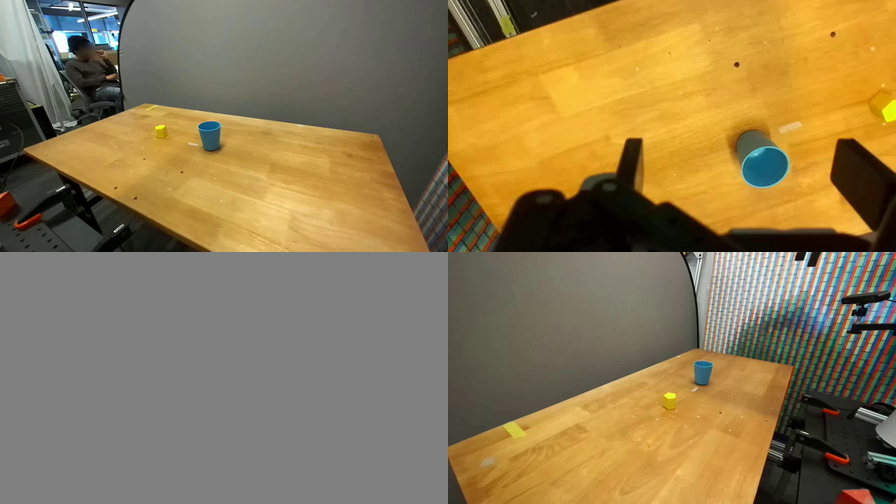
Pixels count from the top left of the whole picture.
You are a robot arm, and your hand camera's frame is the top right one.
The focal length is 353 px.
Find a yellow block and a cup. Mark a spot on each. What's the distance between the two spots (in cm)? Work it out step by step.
Yellow block: at (892, 110), depth ≈ 62.1 cm
Cup: at (764, 167), depth ≈ 64.2 cm
Difference across the image ≈ 24.2 cm
Depth difference = 64.2 − 62.1 = 2.1 cm
Straight-line distance = √(difference across the image² + depth difference²) = √(24.2² + 2.1²) = 24.3 cm
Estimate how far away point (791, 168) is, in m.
0.688
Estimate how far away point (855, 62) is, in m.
0.610
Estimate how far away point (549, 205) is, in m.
0.102
